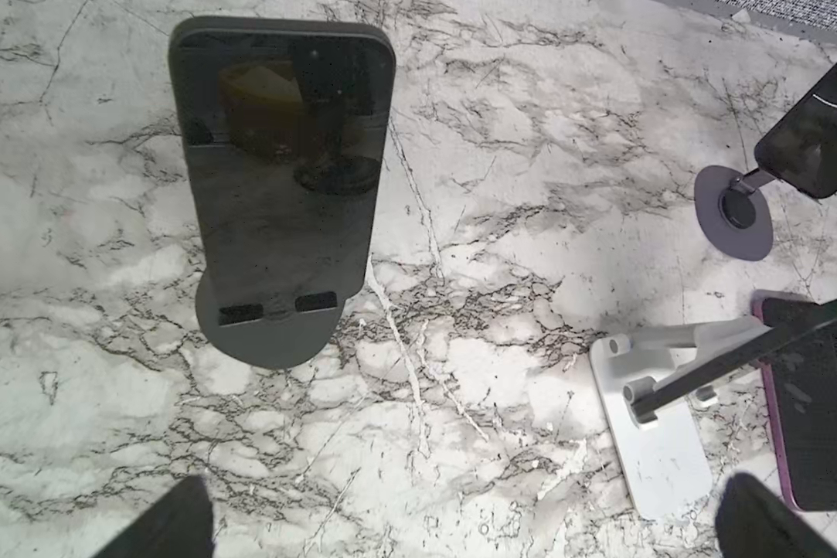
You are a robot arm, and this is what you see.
required lateral move for the dark round-based stand at (732, 212): right
distance camera to the dark round-based stand at (732, 212): 17.6 inches
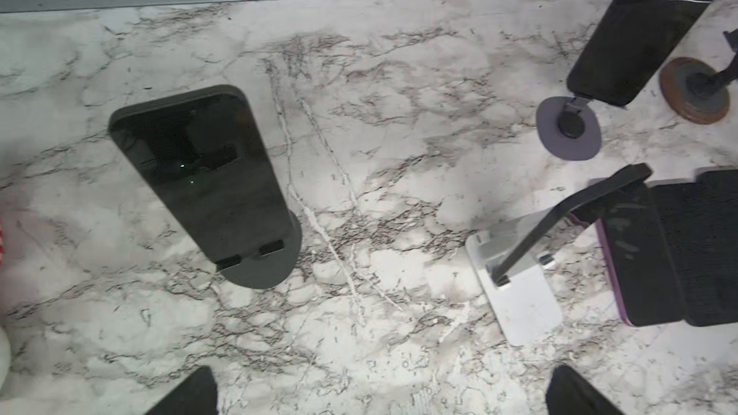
required lateral move for the glossy black phone at (189, 139): left
distance camera to the dark round-based stand at (570, 133): 16.1 inches
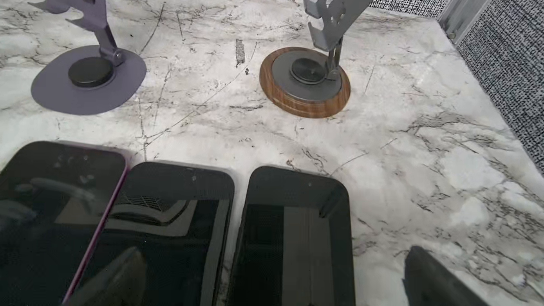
required lateral move for the black phone at (0, 274): left
distance camera to the black phone at (0, 274): 5.1 inches
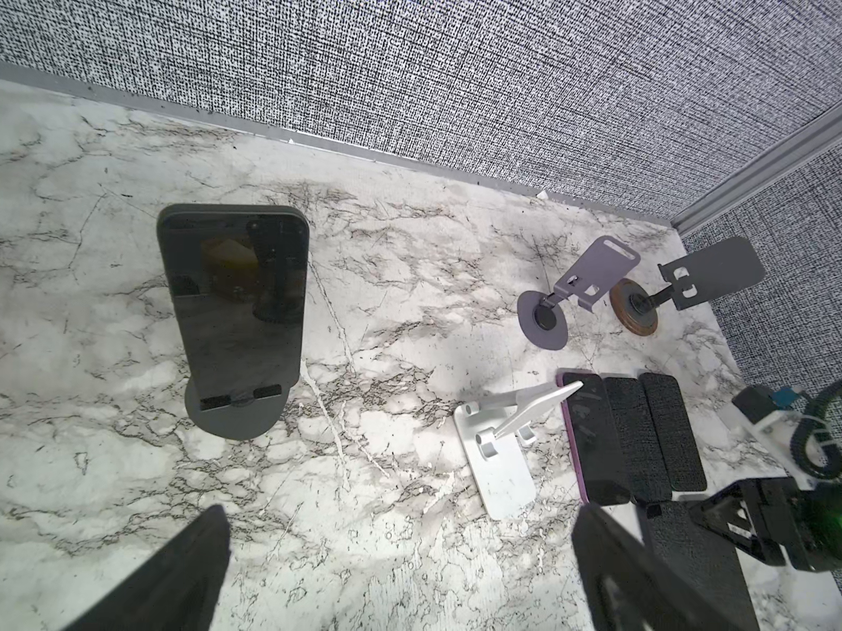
required lateral move for the black phone at (232, 251): left
distance camera to the black phone at (232, 251): 7.2 inches
